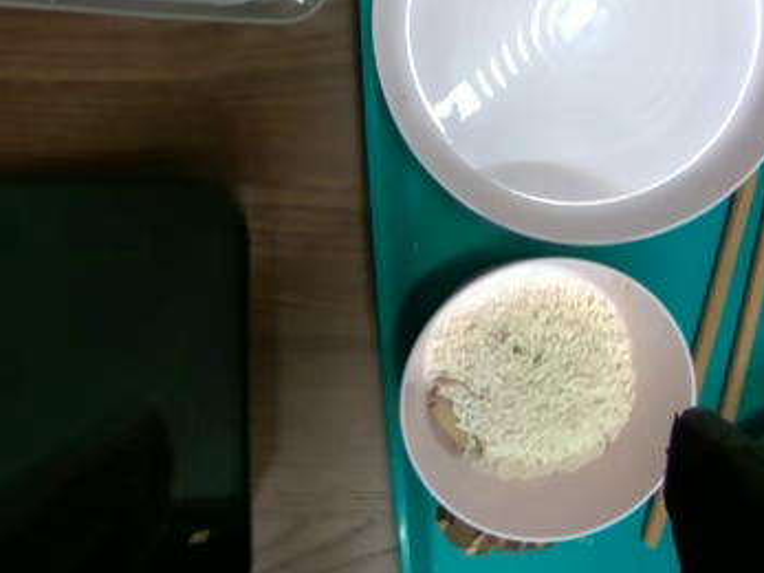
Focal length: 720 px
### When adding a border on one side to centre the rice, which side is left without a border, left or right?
left

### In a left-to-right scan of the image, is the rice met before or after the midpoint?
after

